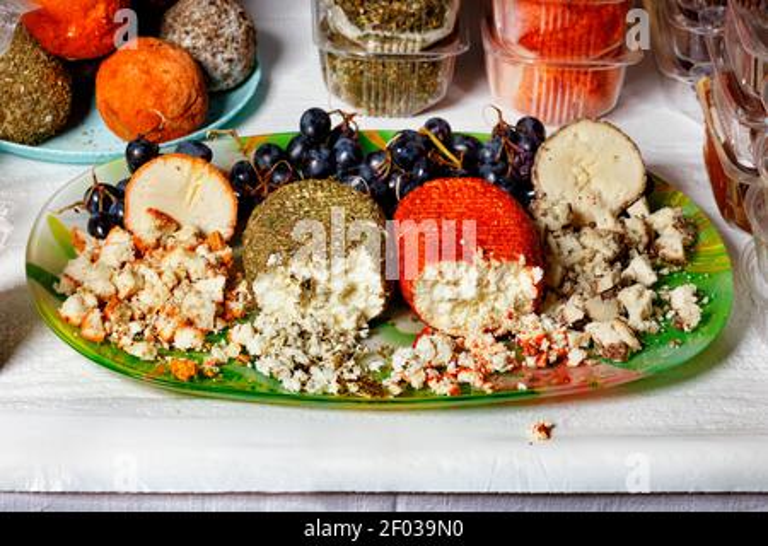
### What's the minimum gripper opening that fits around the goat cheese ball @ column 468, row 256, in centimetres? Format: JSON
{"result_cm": 7.4}

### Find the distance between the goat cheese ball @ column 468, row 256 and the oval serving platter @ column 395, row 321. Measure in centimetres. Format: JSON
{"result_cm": 5.7}

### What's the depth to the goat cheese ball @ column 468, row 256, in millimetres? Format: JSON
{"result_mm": 931}

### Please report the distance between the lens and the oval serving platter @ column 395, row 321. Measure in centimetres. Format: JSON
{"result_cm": 96.0}

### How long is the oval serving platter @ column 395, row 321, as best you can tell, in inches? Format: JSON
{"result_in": 13.6}

